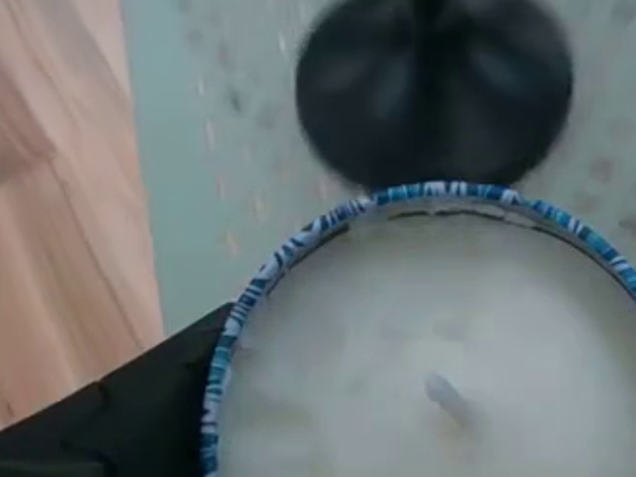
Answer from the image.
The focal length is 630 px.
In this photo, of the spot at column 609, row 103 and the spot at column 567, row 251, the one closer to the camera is the spot at column 567, row 251.
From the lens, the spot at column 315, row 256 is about 8.7 centimeters away.
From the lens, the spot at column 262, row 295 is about 8.5 centimeters away.
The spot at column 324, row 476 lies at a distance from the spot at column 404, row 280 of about 2.7 centimeters.
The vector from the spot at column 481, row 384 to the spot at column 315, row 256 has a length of 2.8 centimeters.
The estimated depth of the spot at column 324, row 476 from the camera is 8.0 centimeters.
